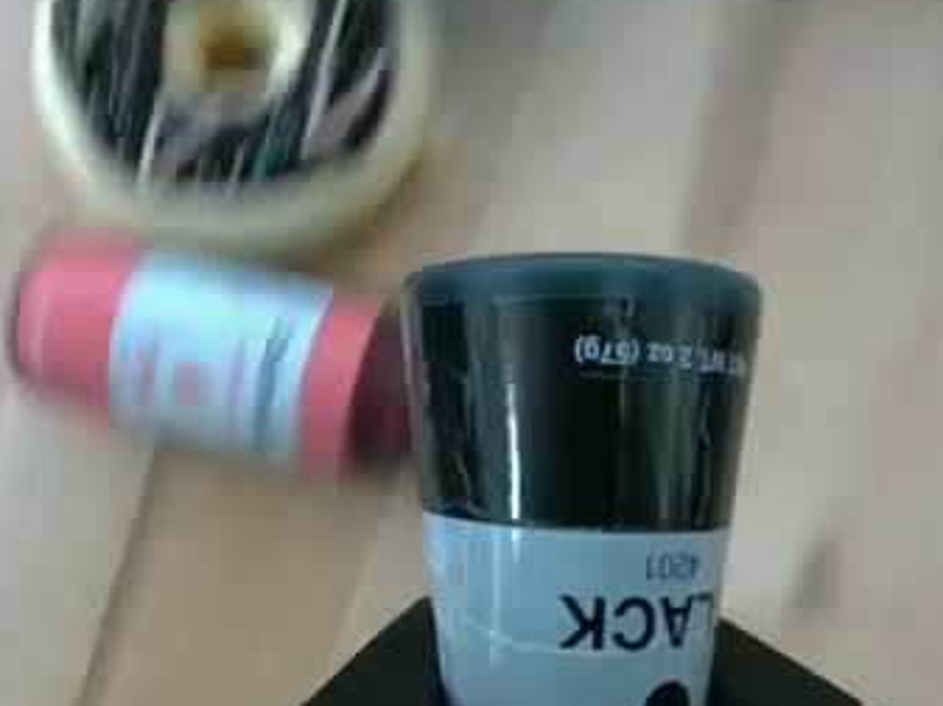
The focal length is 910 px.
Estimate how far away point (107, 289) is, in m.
0.165
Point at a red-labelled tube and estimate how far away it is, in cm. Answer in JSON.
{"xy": [211, 357], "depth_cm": 16.3}
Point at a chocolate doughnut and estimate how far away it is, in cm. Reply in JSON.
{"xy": [236, 74], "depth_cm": 17.6}
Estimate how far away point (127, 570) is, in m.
0.193
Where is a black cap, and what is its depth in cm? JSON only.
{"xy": [580, 421], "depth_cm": 6.7}
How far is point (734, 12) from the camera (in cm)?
20.5
